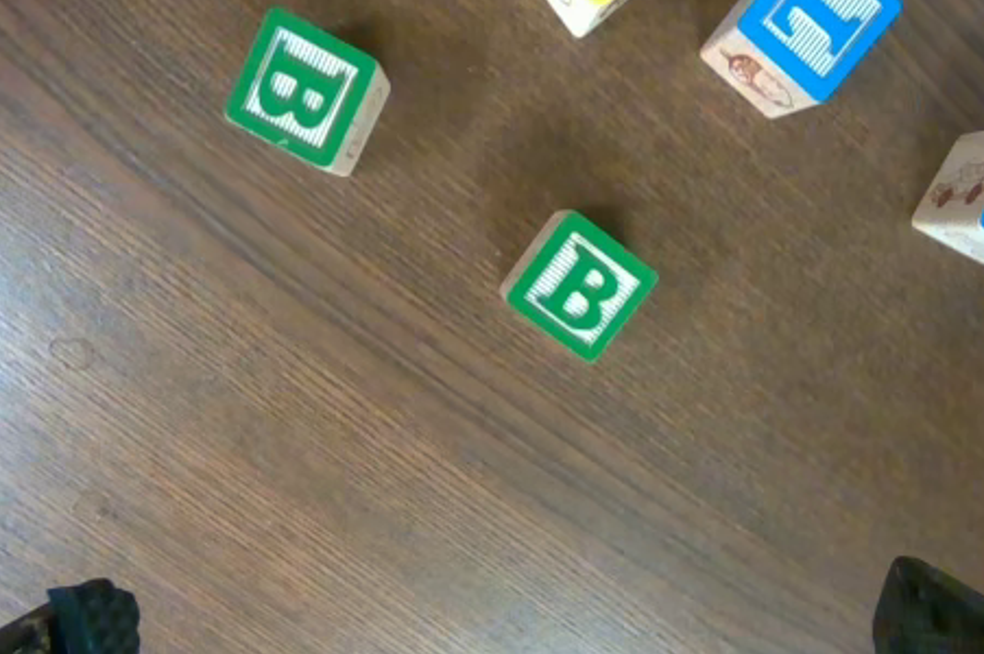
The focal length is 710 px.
Prompt: How far must I push the gripper forward so the fingertips line up with the green block at (579, 282)?
Response: 10.7 cm

Prompt: lateral/vertical alignment correction for the green block at (579, 282)
Response: right 2.5 cm, up 1.0 cm

